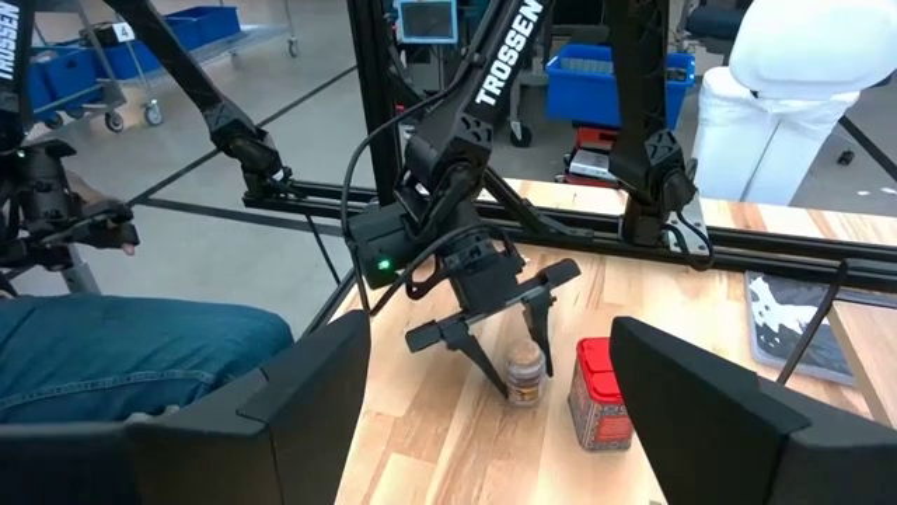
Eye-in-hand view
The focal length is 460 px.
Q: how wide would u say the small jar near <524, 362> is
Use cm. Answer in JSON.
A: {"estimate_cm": 3.6}
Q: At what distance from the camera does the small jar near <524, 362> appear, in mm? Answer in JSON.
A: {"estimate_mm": 432}
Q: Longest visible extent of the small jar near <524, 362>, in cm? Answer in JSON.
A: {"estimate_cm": 6.4}
